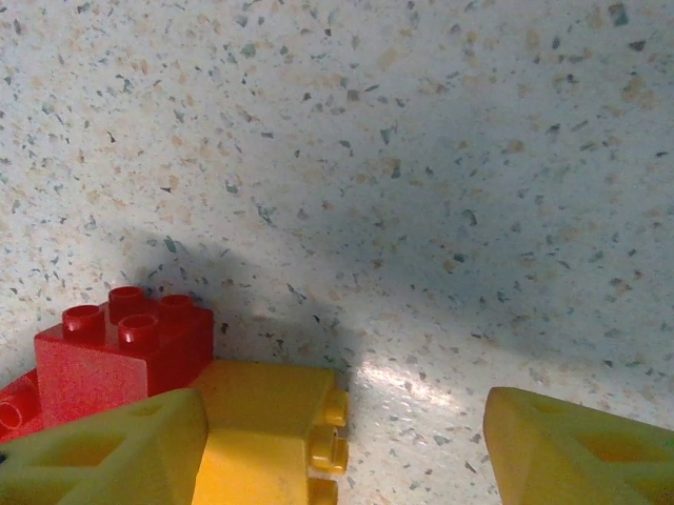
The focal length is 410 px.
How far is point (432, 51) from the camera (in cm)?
9.5
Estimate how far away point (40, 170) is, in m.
0.124
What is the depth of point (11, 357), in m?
0.144
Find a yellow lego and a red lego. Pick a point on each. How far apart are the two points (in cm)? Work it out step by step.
Yellow lego: pixel (275, 415), depth ≈ 9.9 cm
Red lego: pixel (127, 349), depth ≈ 9.7 cm
Difference in the image plane ≈ 3.8 cm
Depth difference = 9.9 − 9.7 = 0.2 cm
Straight-line distance = √(difference in the image plane² + depth difference²) = √(3.8² + 0.2²) = 3.8 cm
